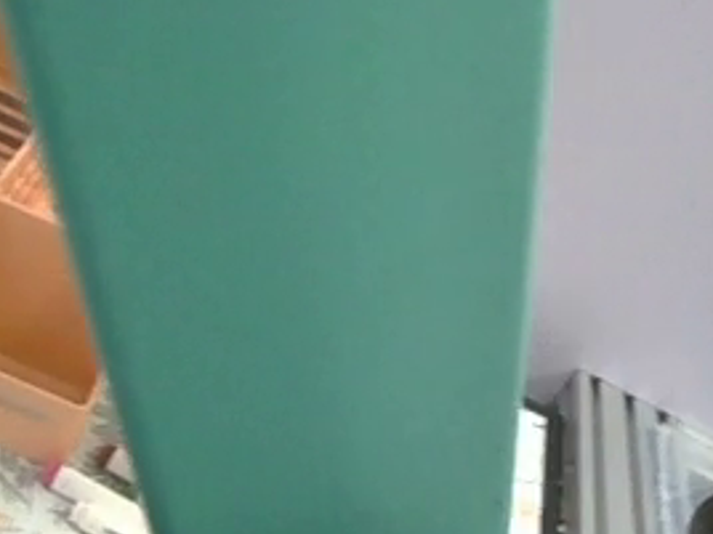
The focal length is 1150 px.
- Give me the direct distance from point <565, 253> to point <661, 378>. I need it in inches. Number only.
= 5.1
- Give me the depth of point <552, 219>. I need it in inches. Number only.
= 31.9
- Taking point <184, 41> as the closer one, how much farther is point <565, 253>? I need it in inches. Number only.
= 30.4
